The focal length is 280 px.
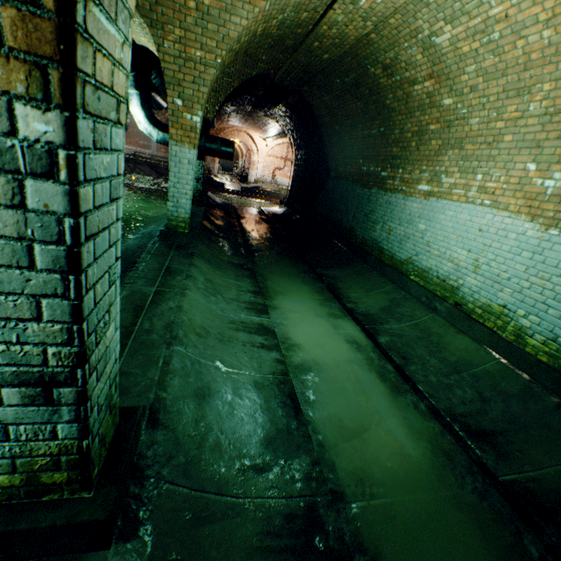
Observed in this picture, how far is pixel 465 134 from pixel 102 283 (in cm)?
584

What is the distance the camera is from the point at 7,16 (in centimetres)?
62

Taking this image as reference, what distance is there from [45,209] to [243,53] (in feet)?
21.1

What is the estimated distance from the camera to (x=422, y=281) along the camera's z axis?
558 cm

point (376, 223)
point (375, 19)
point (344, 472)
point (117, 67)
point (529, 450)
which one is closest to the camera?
point (117, 67)

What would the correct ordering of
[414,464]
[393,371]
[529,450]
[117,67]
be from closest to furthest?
[117,67]
[414,464]
[529,450]
[393,371]

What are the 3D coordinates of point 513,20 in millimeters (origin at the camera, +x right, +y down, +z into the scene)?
(2797, -3124, 3371)

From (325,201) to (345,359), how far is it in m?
7.99

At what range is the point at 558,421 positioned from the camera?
3020 millimetres

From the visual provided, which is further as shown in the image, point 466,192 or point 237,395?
point 466,192

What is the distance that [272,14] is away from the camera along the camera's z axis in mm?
4449

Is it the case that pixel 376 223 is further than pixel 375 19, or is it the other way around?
pixel 376 223

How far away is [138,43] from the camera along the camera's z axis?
8.12 meters

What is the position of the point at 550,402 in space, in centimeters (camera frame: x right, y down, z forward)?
(308, 139, 319)

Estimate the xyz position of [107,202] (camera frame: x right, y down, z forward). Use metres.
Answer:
(-0.64, -0.29, 1.04)

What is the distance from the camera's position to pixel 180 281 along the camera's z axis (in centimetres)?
408

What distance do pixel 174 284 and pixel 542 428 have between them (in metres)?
4.66

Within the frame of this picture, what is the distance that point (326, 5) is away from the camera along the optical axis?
15.0 ft

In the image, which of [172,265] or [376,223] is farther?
[376,223]

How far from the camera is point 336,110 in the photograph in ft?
28.5

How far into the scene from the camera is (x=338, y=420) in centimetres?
291

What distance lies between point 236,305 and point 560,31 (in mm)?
5079

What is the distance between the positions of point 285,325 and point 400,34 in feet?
17.2
